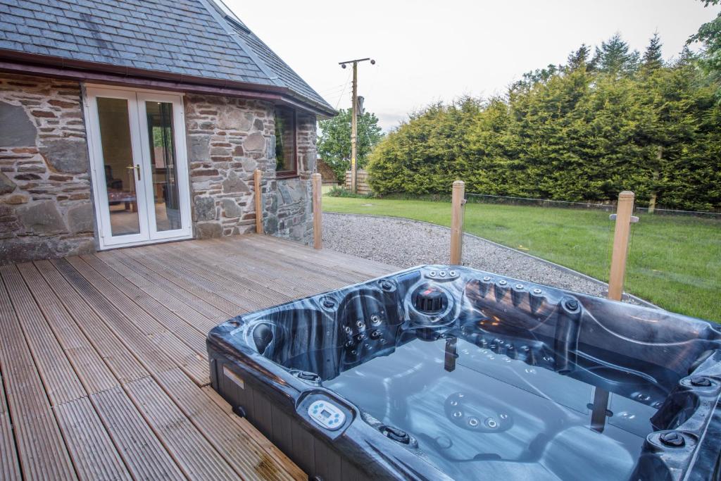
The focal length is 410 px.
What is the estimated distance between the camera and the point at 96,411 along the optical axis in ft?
6.32

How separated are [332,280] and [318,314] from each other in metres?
1.35

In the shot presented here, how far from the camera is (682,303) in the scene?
288 centimetres

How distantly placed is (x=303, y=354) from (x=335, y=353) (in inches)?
12.0

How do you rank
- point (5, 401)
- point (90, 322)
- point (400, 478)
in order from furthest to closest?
point (90, 322), point (5, 401), point (400, 478)

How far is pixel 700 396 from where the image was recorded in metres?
1.73

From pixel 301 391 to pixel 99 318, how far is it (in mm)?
2219

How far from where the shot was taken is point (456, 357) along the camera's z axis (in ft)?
10.1

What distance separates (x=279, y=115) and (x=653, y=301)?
585cm

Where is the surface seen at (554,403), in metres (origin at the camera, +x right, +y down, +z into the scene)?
(1.20, 1.01, 2.52)

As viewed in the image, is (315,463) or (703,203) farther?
(703,203)

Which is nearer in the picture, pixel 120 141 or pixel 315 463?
pixel 315 463

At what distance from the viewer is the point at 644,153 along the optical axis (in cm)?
675

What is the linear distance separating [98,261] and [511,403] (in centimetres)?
448

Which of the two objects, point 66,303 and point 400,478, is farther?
point 66,303

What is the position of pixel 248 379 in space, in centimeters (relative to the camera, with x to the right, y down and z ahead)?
(-50, 62, 181)

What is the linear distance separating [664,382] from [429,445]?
1487mm

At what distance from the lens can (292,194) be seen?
718 centimetres

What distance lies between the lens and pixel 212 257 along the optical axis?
4867 mm

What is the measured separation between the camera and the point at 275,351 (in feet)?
7.81

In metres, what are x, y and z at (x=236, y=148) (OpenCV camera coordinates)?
(-1.79, -1.34, 5.91)

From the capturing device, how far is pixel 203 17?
6.25 m

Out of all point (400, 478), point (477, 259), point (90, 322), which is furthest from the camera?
point (477, 259)
